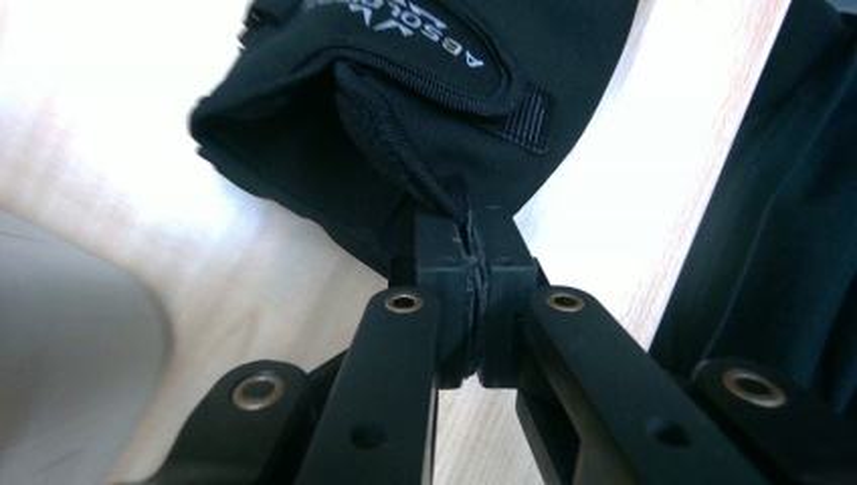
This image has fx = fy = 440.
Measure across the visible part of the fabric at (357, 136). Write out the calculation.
Actual span ≈ 10.6 cm
Endpoints: (195, 136), (579, 136)
Span in the image = 579 - 195 = 384 px
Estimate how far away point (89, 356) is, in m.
0.101
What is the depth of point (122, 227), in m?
0.144
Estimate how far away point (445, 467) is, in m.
0.143
